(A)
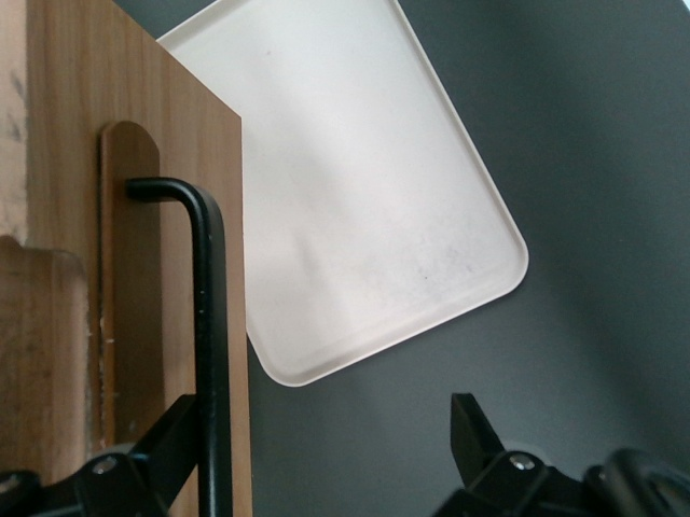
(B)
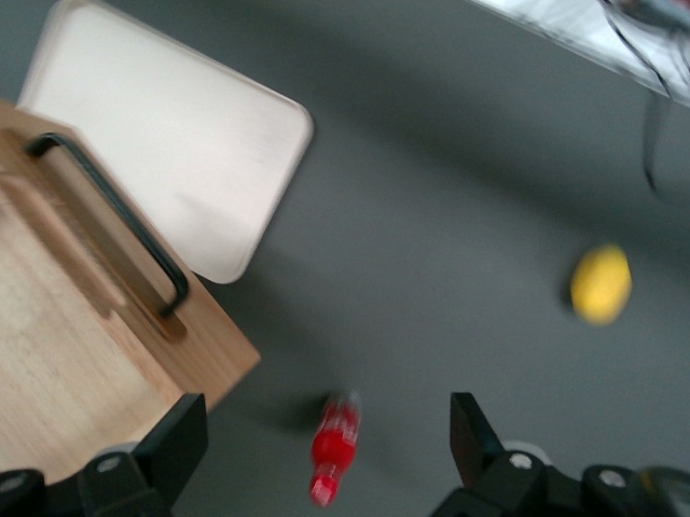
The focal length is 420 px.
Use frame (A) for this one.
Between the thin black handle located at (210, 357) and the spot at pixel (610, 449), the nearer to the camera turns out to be the thin black handle located at (210, 357).
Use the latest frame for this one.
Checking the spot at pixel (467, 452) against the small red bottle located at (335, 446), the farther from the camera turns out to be the small red bottle located at (335, 446).
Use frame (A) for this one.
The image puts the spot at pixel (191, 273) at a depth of 18.3 centimeters.
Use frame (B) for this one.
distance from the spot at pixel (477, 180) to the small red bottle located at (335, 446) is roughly 37.5 centimeters
